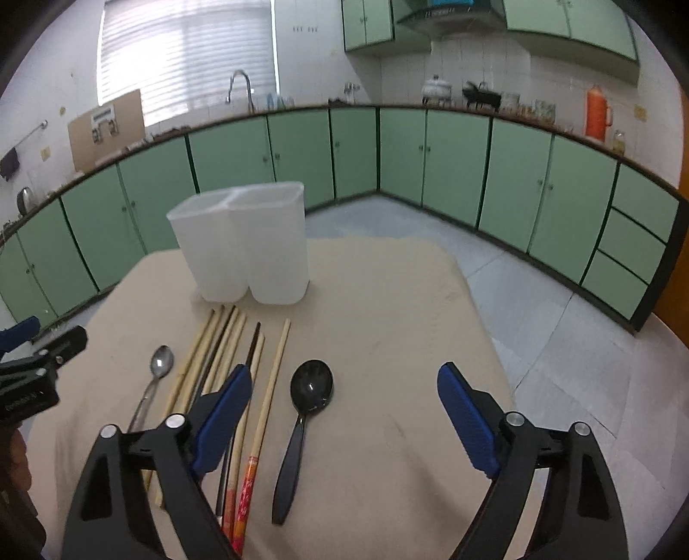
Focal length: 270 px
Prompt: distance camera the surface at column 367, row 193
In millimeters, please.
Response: Maybe 2044 millimeters.

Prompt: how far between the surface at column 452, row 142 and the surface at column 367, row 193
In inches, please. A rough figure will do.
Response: Looks like 34 inches.

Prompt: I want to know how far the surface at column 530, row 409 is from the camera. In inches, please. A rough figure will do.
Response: Estimated at 24 inches.

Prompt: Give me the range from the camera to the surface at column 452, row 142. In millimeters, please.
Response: The camera is 1306 millimeters from the surface at column 452, row 142.

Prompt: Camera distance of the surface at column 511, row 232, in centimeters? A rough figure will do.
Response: About 125 centimeters.

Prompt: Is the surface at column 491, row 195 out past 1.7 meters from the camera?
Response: No.

